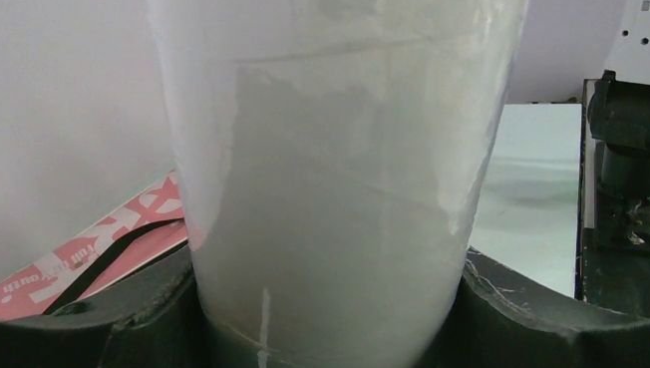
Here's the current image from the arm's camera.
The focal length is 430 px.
how far apart point <375, 284> and point <374, 67>
(in centimeters) Tell me briefly.
3.8 cm
Tell me which of point <611, 10> and point <174, 344> is more distant from the lens. Tell me briefly.
Point <611, 10>.
depth from camera for point <112, 99>
(in centimeters) Tell me briefly.
77.3 cm or so.
is point <375, 284> behind point <573, 54> depth-wise
Reply YES or NO.
NO
how far is it point <161, 312> to point <611, 10>
(in centimeters) Tell me briefly.
78.8 cm
Depth to point <374, 67>, please. (in centimeters) Tell me briefly.
Approximately 5.5 cm.
Is the gap between the camera and point <161, 312> smaller than 5 cm? Reply YES or NO.
NO
